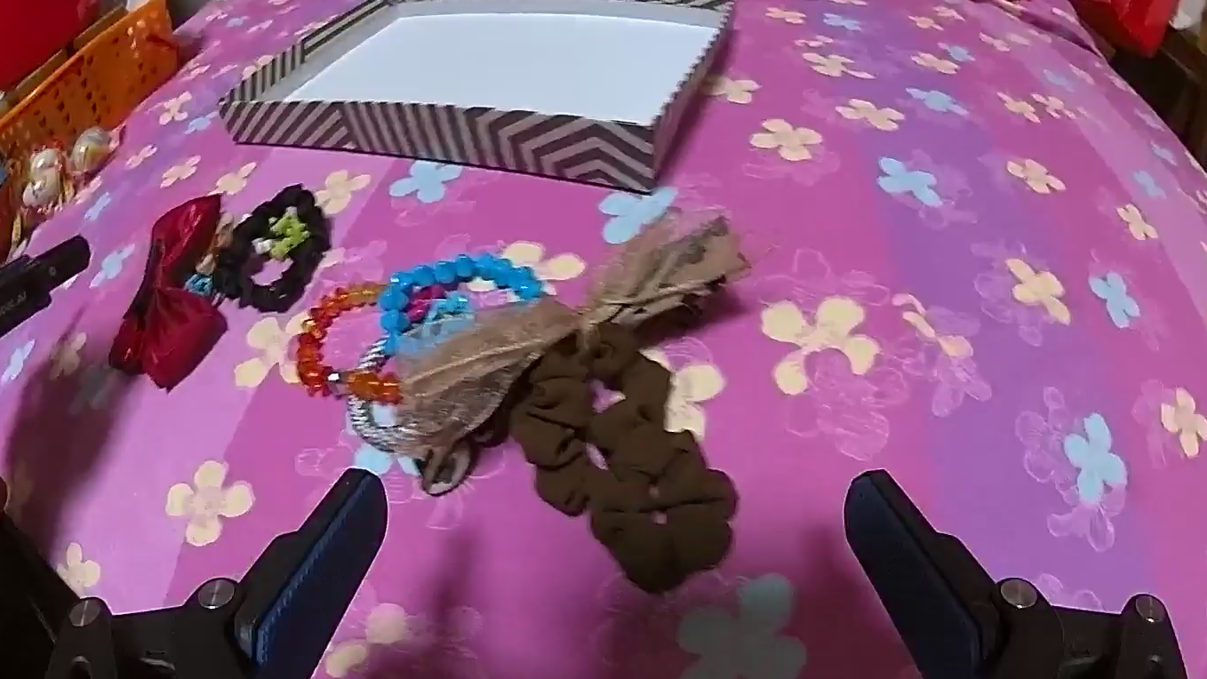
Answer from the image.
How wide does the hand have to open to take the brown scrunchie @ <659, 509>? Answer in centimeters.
The estimated width of the brown scrunchie @ <659, 509> is 4.3 cm.

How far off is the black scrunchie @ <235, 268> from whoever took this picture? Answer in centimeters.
The black scrunchie @ <235, 268> lies at roughly 22.1 cm from the camera.

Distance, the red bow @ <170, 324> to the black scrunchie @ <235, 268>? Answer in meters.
The Euclidean distance from the red bow @ <170, 324> to the black scrunchie @ <235, 268> measures 0.044 m.

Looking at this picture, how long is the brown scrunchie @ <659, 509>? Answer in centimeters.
The physical length of the brown scrunchie @ <659, 509> comes to roughly 7.7 cm.

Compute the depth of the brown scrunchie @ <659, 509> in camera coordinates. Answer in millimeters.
The estimated depth of the brown scrunchie @ <659, 509> from the camera is 142 mm.

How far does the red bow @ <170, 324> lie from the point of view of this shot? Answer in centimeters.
The camera sees the red bow @ <170, 324> at a depth of 19.5 cm.

